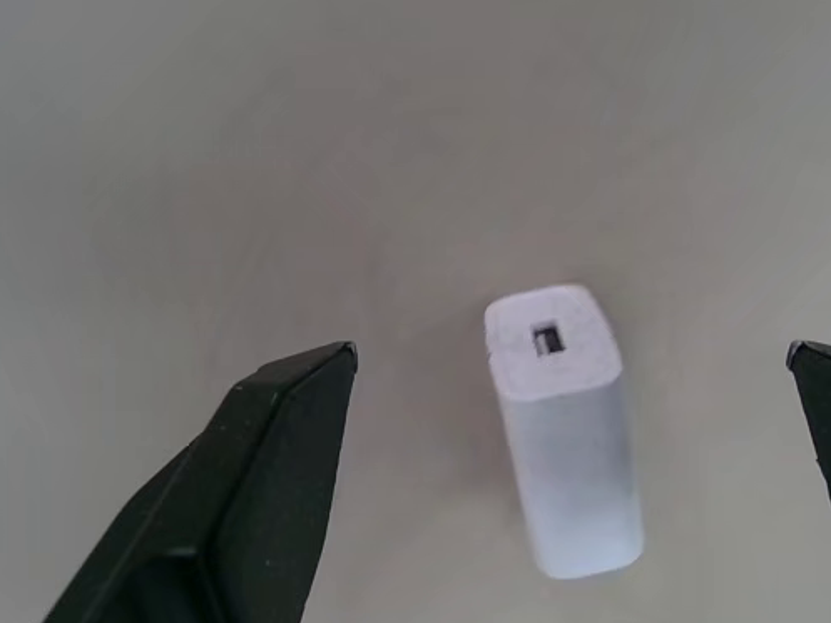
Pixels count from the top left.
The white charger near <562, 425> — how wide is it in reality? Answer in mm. I'd estimate 19mm.
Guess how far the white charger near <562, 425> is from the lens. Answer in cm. The white charger near <562, 425> sits about 10.0cm away.
